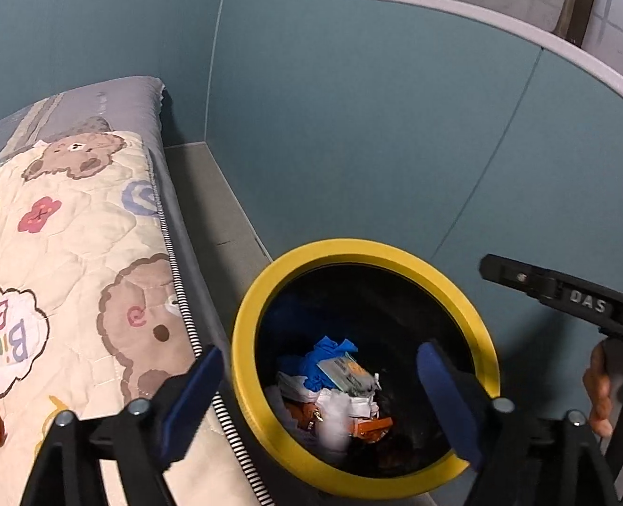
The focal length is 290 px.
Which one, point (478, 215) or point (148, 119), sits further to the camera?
point (148, 119)

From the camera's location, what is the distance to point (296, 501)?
178 millimetres

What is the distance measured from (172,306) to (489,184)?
1.339ft

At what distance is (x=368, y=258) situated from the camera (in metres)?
0.334

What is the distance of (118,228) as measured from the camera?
0.309 m

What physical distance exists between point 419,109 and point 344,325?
0.354 m

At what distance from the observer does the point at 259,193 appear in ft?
3.307

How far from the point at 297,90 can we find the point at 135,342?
26.50 inches

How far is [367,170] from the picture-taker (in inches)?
20.75

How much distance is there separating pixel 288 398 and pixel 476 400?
0.383 meters

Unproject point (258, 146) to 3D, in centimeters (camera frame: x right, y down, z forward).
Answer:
(-18.1, -36.6, 93.6)

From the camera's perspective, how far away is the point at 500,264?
169mm

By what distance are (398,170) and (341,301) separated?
247mm

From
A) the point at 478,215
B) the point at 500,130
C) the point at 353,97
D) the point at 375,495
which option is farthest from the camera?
the point at 353,97

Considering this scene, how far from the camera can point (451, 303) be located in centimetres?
31.2

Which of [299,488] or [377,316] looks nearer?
[299,488]

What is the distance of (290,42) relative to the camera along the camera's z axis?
0.634 metres

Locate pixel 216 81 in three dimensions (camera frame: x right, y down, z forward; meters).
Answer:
(-0.489, -0.879, 1.238)

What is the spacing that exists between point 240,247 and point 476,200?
2.800ft

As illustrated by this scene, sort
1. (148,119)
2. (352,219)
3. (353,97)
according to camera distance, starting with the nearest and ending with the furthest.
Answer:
(353,97) → (352,219) → (148,119)

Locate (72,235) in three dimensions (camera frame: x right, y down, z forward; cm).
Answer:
(-31.2, -2.9, 28.2)

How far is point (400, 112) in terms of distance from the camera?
1.396 feet

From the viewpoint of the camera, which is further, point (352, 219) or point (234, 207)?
point (234, 207)
